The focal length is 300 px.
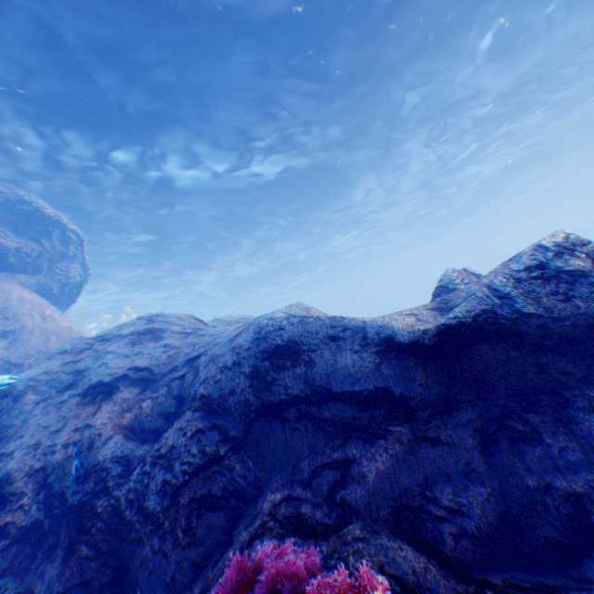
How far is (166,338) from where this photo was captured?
6.92 metres

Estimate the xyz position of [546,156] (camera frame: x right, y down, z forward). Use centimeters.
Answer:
(2111, -1191, 2516)

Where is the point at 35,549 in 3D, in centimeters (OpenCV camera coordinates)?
(-303, 293, 345)

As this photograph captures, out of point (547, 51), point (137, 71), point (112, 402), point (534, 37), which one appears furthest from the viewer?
point (547, 51)

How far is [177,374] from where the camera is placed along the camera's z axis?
17.9 feet

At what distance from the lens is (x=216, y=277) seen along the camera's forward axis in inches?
1246

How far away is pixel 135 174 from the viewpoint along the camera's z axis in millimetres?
13164

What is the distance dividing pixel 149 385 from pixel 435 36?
14.6m

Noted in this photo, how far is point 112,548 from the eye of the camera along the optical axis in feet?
11.0

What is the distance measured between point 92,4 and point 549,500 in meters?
12.5

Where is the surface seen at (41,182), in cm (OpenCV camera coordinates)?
(-1039, -466, 1207)

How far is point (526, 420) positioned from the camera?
324 cm

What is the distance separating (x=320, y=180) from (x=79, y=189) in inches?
491

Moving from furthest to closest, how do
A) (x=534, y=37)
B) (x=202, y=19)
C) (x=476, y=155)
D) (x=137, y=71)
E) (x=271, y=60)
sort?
(x=476, y=155), (x=534, y=37), (x=271, y=60), (x=137, y=71), (x=202, y=19)

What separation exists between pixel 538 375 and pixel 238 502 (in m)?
3.66

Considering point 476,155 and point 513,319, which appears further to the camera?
point 476,155

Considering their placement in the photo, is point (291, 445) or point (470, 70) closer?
point (291, 445)

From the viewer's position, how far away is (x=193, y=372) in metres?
5.05

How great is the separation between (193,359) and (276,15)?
9.88 m

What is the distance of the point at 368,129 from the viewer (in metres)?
14.8

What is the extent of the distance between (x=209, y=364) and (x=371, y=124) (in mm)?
14552

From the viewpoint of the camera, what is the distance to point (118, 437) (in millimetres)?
4359
